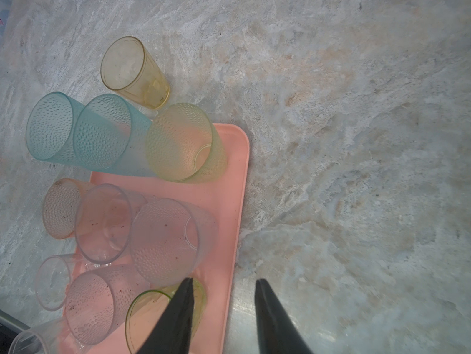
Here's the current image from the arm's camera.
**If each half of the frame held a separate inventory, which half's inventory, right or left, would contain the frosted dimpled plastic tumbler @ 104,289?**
left

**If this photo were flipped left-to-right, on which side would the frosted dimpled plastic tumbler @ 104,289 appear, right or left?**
right

